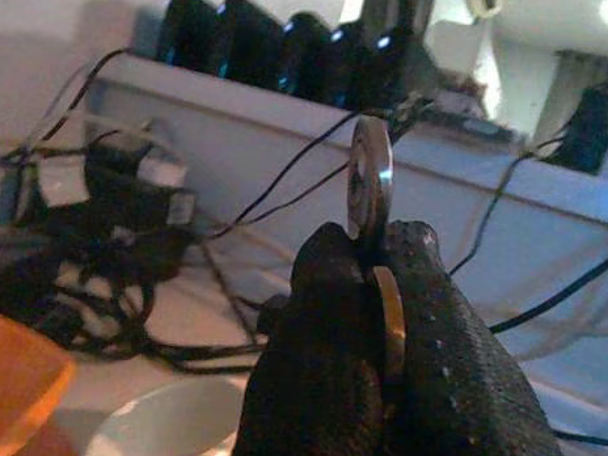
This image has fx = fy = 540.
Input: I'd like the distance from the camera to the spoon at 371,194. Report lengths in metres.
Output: approx. 0.085 metres
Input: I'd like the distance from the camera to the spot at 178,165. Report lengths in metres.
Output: approx. 0.600 metres
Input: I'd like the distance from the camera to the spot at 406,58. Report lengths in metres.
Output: approx. 0.568 metres
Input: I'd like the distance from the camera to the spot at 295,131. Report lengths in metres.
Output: approx. 0.573 metres
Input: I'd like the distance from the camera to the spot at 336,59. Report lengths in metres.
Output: approx. 0.622 metres
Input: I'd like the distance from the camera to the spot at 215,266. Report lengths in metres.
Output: approx. 0.612 metres
